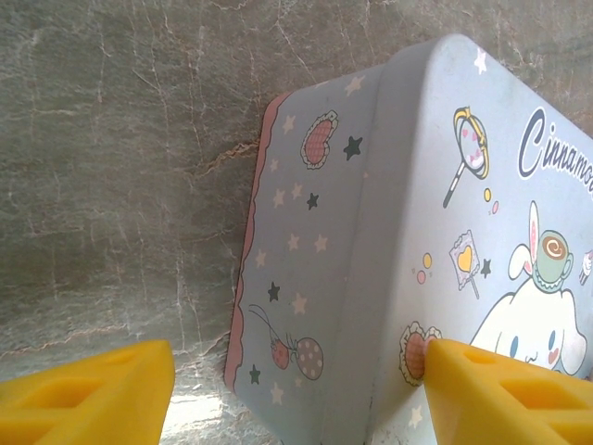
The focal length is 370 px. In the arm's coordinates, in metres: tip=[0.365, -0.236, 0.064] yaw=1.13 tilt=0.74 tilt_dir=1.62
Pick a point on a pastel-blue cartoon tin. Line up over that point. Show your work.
Pastel-blue cartoon tin: at (314, 260)
Going straight down, the gripper lands at: (207, 303)
Offset right in the picture ≈ 0.014 m
Offset up in the picture ≈ 0.022 m
Picture right, in the arm's axes = (cos(yaw), sin(yaw)) = (cos(1.13), sin(1.13)) = (0.427, 0.904)
Picture up, in the arm's axes = (-sin(yaw), cos(yaw)) = (-0.904, 0.427)
Move = offset right × picture right + offset up × picture up = 0.014 × (0.427, 0.904) + 0.022 × (-0.904, 0.427) = (-0.014, 0.022) m
Goal = tip + move = (0.365, -0.236) + (-0.014, 0.022) = (0.351, -0.214) m
Length of the move = √((-0.014)² + 0.022²) = 0.026 m
Lined up before the move (within 0.02 m)? 0.026 ≥ 0.02, so no
